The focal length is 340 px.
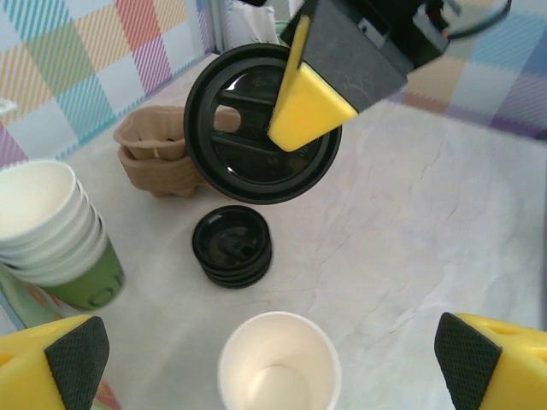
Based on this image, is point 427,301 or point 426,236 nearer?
point 427,301

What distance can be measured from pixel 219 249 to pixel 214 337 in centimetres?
9.7

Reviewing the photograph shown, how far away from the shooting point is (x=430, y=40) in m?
0.158

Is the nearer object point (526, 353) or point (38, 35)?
point (526, 353)

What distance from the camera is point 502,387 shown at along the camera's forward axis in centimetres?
6.8

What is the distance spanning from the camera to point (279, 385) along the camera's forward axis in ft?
1.097

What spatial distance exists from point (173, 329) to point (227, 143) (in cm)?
27.1

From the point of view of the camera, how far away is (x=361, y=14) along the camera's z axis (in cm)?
16.6

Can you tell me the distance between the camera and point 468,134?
1.931 ft

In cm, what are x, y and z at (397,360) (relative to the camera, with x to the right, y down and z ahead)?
(13.4, 16.2, 34.8)

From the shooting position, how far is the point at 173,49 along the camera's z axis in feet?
2.407

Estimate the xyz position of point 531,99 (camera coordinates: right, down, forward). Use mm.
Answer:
(475, -193, 601)

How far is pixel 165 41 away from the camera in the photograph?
0.705m

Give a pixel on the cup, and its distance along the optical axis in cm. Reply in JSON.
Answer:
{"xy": [279, 367], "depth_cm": 34.6}

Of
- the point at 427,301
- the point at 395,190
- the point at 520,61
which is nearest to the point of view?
the point at 427,301

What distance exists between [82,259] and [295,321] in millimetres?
201

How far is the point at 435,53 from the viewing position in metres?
0.162

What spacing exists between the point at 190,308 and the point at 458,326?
34.7 centimetres
